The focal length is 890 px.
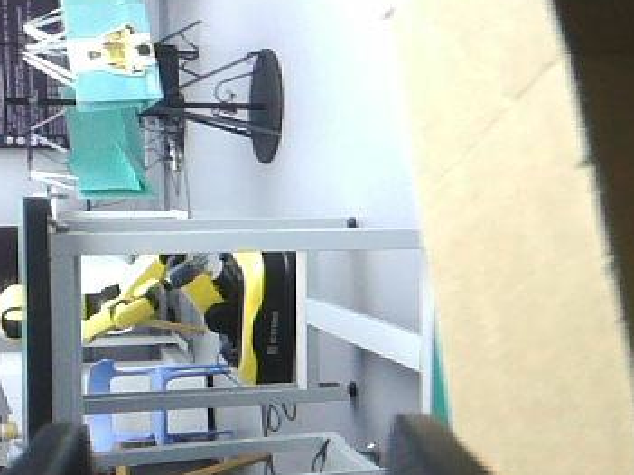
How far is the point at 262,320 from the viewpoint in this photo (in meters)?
2.626

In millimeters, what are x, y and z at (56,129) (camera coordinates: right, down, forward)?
(-1046, -438, 3526)

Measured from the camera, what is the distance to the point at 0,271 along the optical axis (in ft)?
15.132

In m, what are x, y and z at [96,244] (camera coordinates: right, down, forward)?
(-0.404, 0.013, 1.610)

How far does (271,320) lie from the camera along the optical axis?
8.641 ft

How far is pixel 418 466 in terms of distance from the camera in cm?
10.2

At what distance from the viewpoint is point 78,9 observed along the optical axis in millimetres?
3292

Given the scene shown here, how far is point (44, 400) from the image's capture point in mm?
1560

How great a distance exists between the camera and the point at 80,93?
320.2 cm

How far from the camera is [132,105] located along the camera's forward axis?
328.7 cm

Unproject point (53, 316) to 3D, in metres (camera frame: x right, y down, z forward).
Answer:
(-0.469, 0.142, 1.553)

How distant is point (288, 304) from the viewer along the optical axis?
2633 mm
